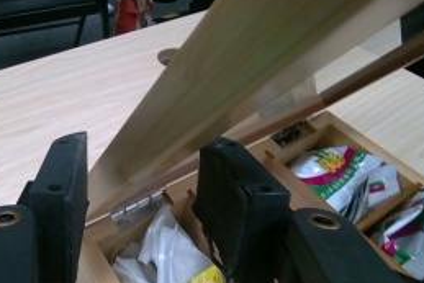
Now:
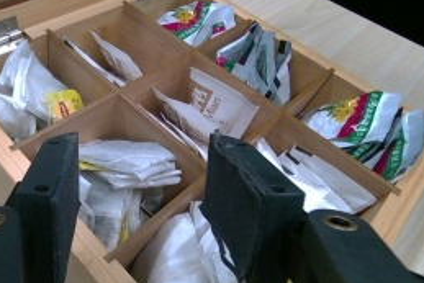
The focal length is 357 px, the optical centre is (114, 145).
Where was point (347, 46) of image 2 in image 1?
out of view
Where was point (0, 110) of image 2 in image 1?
out of view
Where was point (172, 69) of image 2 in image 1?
hidden
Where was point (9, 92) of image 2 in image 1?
[152, 275]
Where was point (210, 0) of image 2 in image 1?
[365, 151]
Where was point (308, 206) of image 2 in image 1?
out of view
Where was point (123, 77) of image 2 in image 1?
hidden
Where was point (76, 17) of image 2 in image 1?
hidden
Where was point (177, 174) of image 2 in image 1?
out of view
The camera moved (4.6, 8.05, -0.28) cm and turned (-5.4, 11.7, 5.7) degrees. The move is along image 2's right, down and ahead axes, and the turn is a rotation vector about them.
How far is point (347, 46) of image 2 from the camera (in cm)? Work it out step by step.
Match in image 1: out of view, so can't triangulate
Depth ≈ 40.3 cm
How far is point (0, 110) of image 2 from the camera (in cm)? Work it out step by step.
Match in image 1: out of view, so can't triangulate
Depth ≈ 18.8 cm
